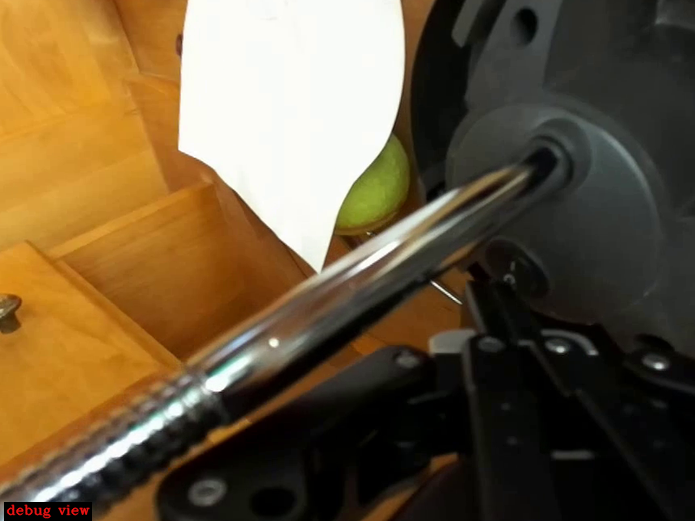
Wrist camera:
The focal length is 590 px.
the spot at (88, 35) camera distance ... 0.507m.
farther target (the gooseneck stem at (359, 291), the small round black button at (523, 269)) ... The small round black button.
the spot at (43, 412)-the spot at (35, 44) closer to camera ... The spot at (43, 412).
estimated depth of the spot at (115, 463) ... 0.088m.
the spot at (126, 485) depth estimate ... 0.089m.
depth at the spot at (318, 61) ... 0.297m.
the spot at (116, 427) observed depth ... 0.090m.
